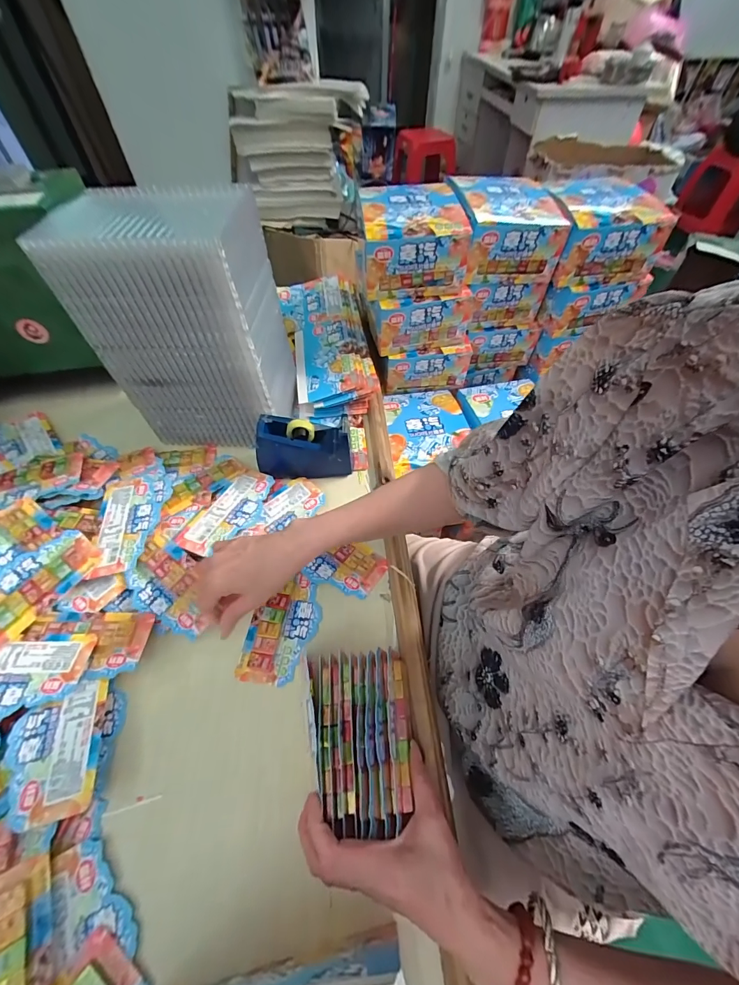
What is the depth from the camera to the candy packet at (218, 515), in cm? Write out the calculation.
Edge pixels: (191, 554), (270, 475)
Physical size across the view: about 15.1 cm
Size in the image = sqrt((270 - 191)^2 + (554 - 475)^2) = 112 px
Focal length: about 380 px
Depth = focal length * physical size / size in the image = 380 * 15.1 / 112 = 51.2 cm
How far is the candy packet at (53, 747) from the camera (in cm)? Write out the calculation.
Edge pixels: (82, 680), (61, 820)
Physical size across the view: about 13.1 cm
Size in the image = sqrt((82 - 61)^2 + (820 - 680)^2) = 142 px
Depth = focal length * physical size / size in the image = 380 * 13.1 / 142 = 35.1 cm
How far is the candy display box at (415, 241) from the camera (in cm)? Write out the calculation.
Edge pixels: (419, 184), (419, 292)
Physical size across the view: about 17.1 cm
Size in the image = 292 - 184 = 108 px
Depth = focal length * physical size / size in the image = 380 * 17.1 / 108 = 60.2 cm
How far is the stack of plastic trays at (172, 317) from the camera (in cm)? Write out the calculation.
Edge pixels: (19, 245), (266, 245)
Physical size across the view: about 33.7 cm
Size in the image = 266 - 19 = 247 px
Depth = focal length * physical size / size in the image = 380 * 33.7 / 247 = 51.8 cm
